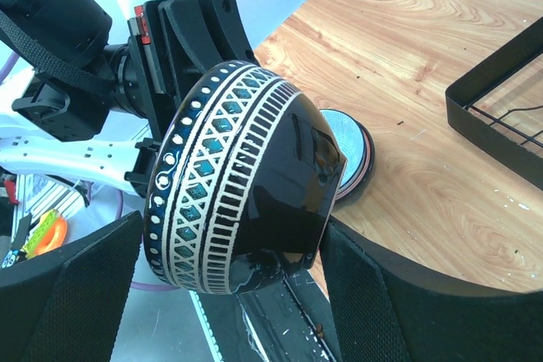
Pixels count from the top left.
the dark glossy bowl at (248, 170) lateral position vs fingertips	Right: 0.008 m
